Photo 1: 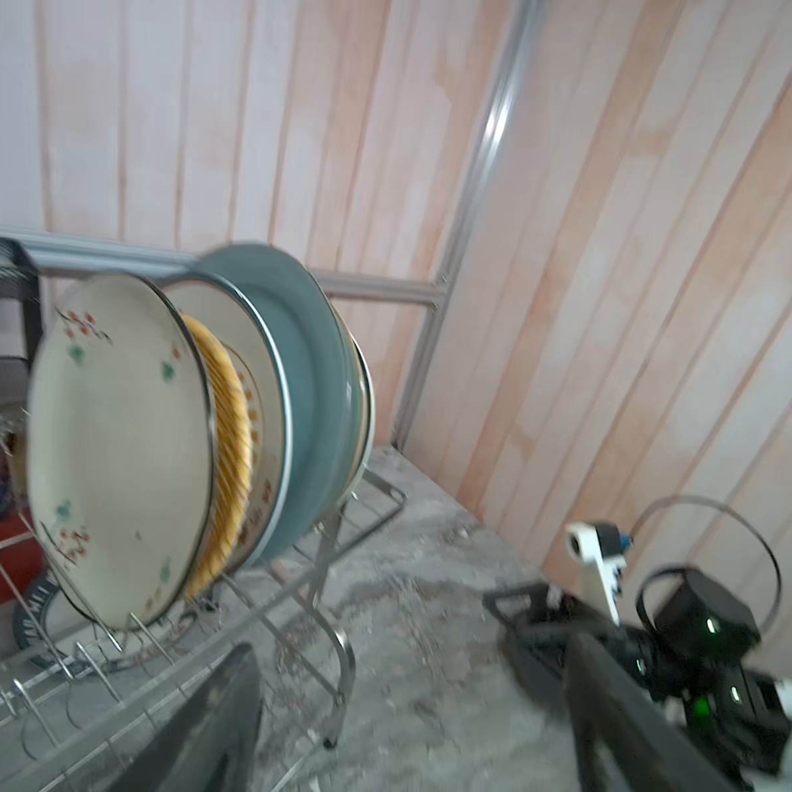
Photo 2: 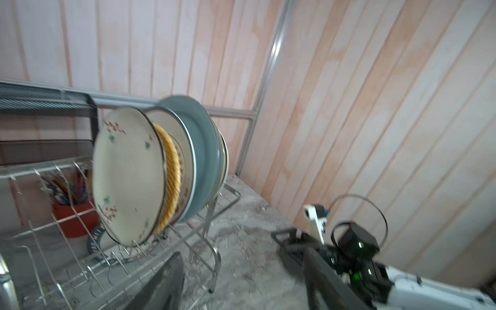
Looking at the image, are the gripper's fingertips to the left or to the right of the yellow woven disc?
Right.

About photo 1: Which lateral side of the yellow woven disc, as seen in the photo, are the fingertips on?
Right.

